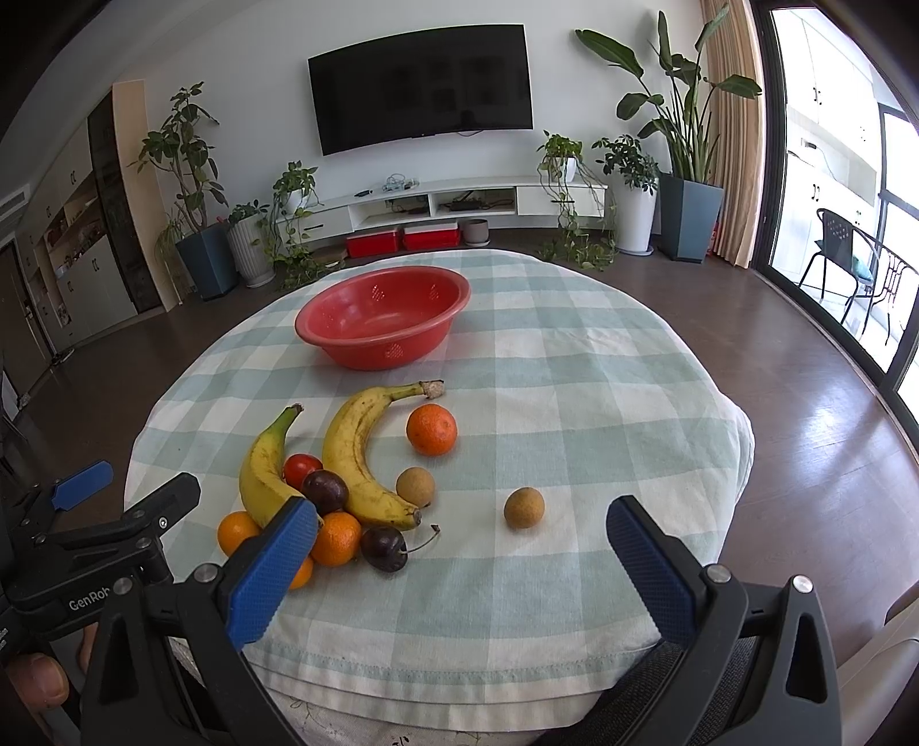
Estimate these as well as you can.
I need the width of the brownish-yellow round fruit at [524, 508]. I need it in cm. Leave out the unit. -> 2.5
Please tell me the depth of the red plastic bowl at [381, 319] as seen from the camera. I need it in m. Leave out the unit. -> 0.442
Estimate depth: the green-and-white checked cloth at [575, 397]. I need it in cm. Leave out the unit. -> 30.2
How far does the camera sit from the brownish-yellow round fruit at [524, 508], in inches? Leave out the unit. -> 8.1
